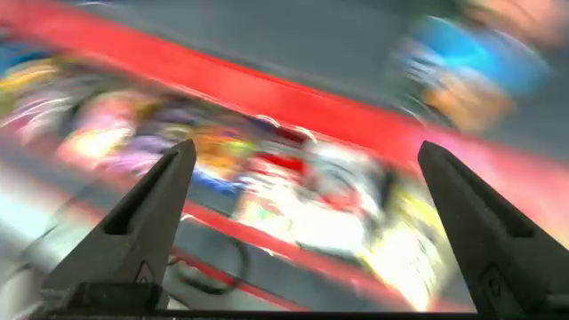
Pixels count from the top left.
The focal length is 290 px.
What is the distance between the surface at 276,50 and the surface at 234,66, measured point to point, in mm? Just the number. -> 44
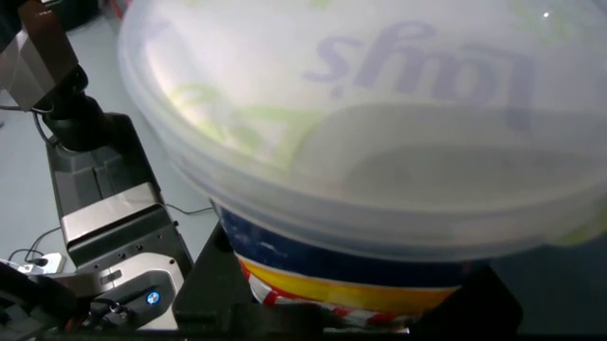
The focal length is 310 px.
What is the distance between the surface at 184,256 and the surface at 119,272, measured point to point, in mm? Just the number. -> 87
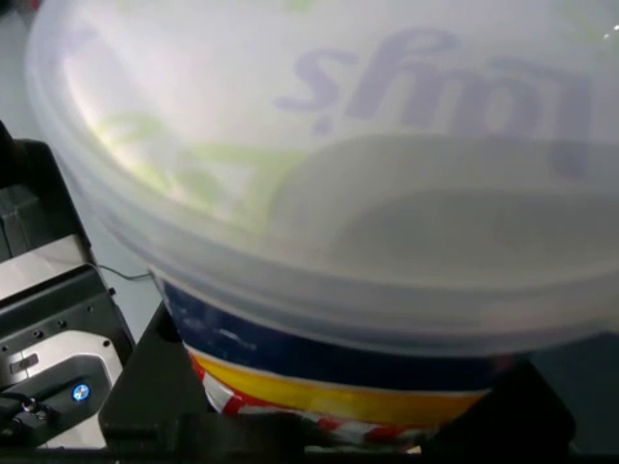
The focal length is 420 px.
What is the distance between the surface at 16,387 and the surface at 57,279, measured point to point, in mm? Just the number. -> 115
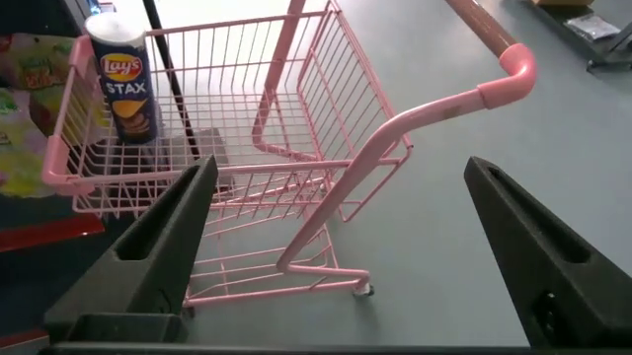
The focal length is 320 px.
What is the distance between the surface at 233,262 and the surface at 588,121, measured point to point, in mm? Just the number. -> 2045
